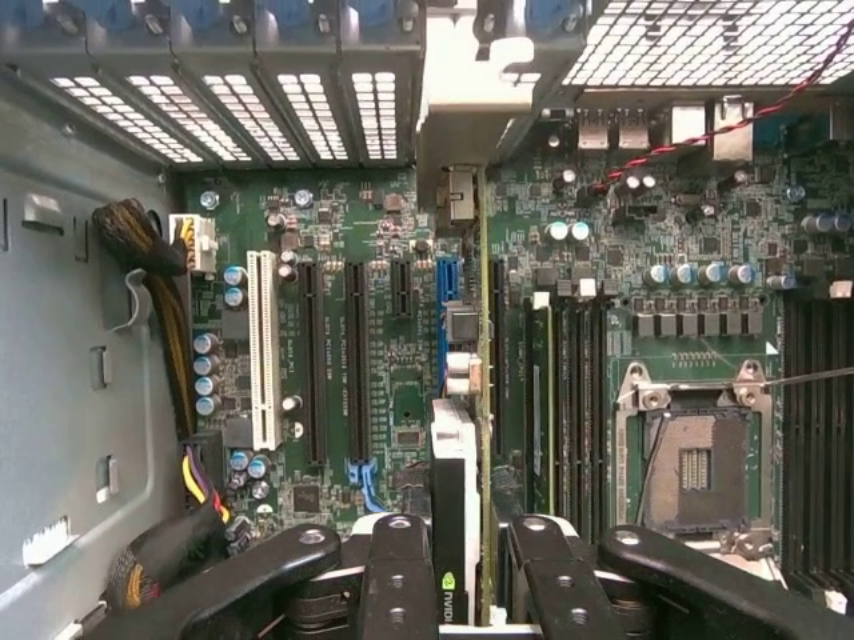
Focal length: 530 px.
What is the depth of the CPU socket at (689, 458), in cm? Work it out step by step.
True size ≈ 7.5 cm
Opposite edges: (617, 458), (770, 458)
Size in the image = 770 − 617 = 153 px
Depth = focal length × true size / size in the image = 530 × 7.5 / 153 = 26.0 cm
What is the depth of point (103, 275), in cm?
18.1
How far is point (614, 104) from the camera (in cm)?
21.9
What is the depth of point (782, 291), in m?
0.247
